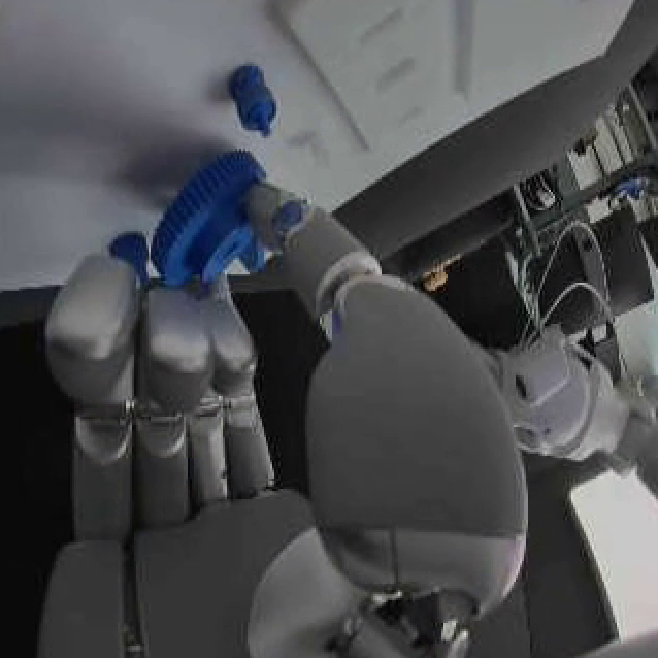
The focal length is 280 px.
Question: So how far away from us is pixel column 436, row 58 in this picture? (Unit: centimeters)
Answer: 10.3

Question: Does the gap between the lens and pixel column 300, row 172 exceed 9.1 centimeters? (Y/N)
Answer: Y

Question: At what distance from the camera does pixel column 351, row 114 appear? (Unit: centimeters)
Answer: 11.8

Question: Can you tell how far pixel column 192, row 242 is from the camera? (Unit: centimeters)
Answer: 10.1

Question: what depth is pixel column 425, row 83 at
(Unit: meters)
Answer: 0.118

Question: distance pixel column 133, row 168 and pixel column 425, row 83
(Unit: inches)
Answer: 5.5

